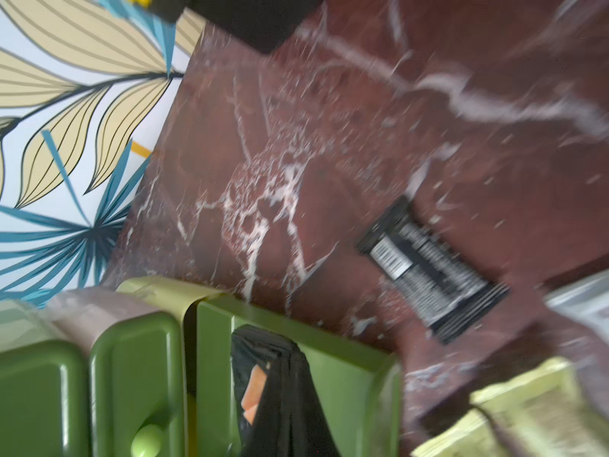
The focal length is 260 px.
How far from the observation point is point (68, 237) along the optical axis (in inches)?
19.24

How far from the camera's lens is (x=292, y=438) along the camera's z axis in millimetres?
62

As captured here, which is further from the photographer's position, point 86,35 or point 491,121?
point 86,35

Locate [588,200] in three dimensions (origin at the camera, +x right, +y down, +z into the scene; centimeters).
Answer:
(14.8, -1.4, 14.5)

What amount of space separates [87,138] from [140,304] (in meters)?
0.294

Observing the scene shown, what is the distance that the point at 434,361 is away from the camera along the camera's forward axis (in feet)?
0.622

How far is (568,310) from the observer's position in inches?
5.59

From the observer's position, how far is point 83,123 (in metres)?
0.360

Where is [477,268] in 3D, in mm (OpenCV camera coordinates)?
(110, 24, 173)

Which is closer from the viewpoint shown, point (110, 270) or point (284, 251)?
point (284, 251)

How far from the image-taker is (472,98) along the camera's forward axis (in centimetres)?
17.2

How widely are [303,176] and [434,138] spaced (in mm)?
113

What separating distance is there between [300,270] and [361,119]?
14.0 centimetres

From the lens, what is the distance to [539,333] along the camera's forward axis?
0.157 metres

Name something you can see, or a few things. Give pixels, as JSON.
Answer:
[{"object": "black packet", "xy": [268, 356]}]

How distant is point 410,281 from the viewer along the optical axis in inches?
7.24

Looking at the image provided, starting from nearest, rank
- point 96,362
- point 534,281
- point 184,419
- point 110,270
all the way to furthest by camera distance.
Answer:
point 534,281
point 96,362
point 184,419
point 110,270

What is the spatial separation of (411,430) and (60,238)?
2.121 ft
